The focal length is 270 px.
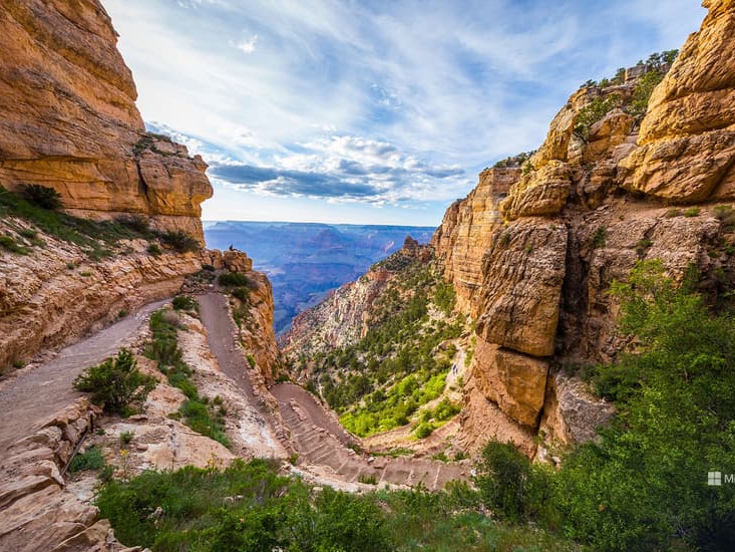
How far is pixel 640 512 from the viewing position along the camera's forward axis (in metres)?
4.54

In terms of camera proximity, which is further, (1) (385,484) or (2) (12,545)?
(1) (385,484)

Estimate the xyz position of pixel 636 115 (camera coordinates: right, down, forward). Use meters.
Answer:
(15.95, -9.38, 14.20)

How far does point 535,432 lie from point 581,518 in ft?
26.4

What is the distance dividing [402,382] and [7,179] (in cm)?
3155

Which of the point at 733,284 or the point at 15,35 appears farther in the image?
the point at 15,35

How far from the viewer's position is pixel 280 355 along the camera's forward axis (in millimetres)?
28535

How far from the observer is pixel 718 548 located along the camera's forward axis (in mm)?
4220

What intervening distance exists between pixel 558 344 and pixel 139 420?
16.0 m

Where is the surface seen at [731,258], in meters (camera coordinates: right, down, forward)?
(12.25, -0.58, 7.71)

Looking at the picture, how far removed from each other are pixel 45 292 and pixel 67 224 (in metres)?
9.34

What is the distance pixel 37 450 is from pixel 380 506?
25.6ft

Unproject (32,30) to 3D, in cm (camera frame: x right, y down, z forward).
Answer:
(-2052, -1536, 1967)

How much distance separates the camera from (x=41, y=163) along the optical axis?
18861 mm

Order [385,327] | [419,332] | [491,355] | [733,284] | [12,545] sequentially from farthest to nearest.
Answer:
[385,327], [419,332], [491,355], [733,284], [12,545]

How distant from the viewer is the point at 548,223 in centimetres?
1270

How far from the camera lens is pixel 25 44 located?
61.1ft

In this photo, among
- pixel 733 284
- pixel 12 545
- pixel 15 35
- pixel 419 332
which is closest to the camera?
pixel 12 545

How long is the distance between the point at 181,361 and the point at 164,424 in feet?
19.3

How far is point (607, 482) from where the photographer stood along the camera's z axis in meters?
5.34

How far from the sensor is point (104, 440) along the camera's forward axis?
7859mm

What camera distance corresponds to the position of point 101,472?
6.61 metres

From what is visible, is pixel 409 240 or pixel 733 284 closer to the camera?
pixel 733 284
